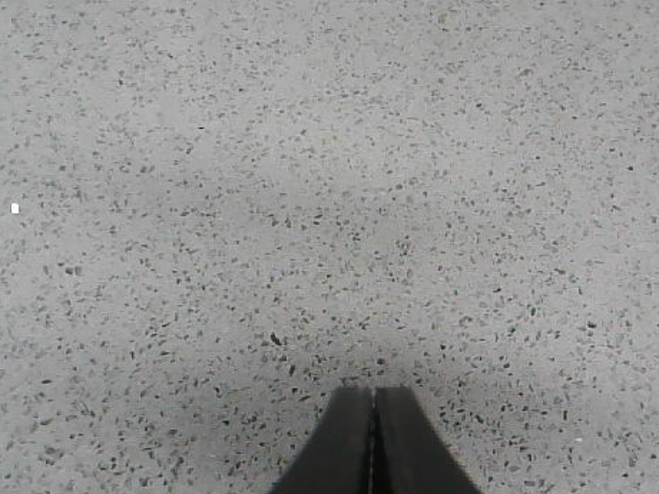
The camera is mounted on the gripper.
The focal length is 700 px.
Is the spot at 510,0 or the spot at 376,328 the nearer one? Reply in plain English. Between the spot at 510,0 and the spot at 376,328, the one closer to the camera is the spot at 376,328.
From this vantage point, how far off is the spot at 376,491? Give it in meters. Reply in plain English. The z-distance from the camera to the spot at 376,491 is 0.096 metres.
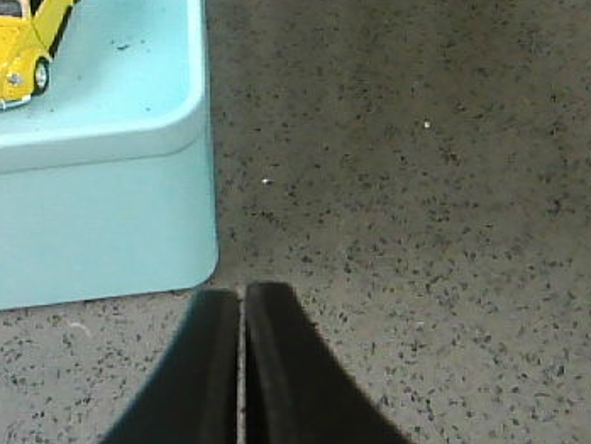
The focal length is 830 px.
Is the spot at 315,421 or the spot at 508,348 the nearer one? Reply in plain English. Between the spot at 315,421 and the spot at 508,348, the one closer to the camera is the spot at 315,421.
From this vantage point, how far off is the spot at 246,185? Give it in meters. Reply in plain English. The z-distance from the camera to the spot at 246,185 is 0.353 metres.
